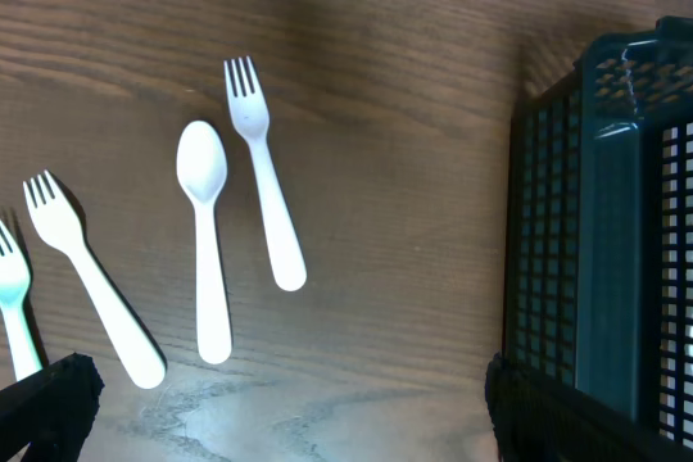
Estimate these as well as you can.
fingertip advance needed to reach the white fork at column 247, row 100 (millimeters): 226
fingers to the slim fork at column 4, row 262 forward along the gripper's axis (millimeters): 160
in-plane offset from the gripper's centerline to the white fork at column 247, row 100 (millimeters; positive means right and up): (-28, 27)
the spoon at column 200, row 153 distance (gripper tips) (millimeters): 209
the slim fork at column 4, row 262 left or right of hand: left
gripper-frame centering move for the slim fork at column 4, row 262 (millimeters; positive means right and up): (-184, -64)
